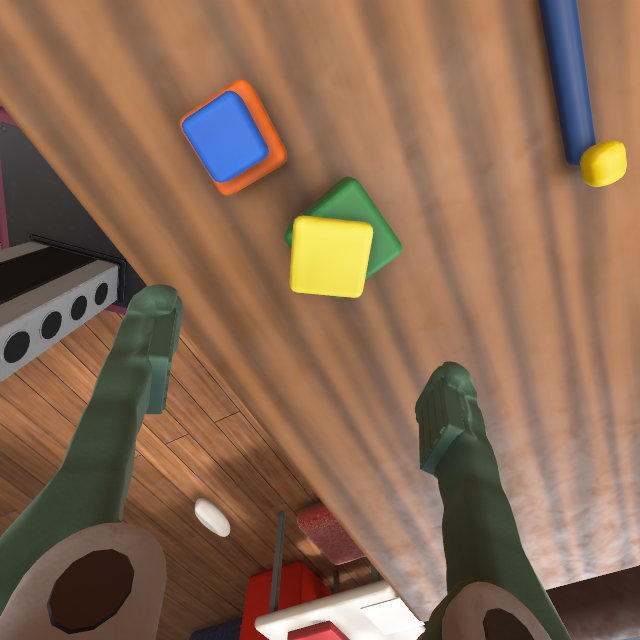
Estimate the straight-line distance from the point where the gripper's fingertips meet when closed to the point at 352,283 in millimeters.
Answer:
91

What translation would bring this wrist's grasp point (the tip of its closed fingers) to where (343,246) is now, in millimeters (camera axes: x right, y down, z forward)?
(19, -60, 68)

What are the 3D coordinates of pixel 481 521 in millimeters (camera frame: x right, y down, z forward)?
(38, 47, 76)

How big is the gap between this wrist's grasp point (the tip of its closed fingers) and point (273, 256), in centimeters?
14.2

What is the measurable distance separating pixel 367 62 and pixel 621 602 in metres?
1.435

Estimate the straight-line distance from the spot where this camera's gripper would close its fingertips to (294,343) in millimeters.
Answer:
159

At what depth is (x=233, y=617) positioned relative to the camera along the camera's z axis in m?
2.087

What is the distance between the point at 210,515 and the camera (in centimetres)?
155.0

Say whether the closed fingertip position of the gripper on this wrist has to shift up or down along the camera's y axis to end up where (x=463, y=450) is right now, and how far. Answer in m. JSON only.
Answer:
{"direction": "down", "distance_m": 0.025}

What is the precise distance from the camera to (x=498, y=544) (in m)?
0.071

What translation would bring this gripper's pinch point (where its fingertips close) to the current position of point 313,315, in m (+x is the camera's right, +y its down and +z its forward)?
(-0.001, -0.018, 0.146)

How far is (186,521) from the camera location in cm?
165.9

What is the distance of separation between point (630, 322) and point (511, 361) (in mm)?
103

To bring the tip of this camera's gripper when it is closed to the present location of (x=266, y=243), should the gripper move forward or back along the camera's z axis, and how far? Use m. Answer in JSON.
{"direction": "forward", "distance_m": 0.118}

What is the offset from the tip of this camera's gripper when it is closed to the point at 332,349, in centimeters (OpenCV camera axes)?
(1.6, 1.2, 16.1)

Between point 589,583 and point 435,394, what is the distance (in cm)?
136.0

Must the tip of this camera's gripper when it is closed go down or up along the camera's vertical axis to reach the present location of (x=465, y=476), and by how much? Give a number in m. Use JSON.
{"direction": "down", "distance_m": 0.029}

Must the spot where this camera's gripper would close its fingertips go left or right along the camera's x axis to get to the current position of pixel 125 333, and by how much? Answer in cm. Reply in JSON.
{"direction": "left", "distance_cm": 5.2}

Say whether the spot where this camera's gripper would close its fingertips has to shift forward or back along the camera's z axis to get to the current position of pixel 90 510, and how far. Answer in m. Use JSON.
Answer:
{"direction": "back", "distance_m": 0.081}

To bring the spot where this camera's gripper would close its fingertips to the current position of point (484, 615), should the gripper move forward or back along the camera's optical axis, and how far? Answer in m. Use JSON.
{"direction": "back", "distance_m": 0.080}
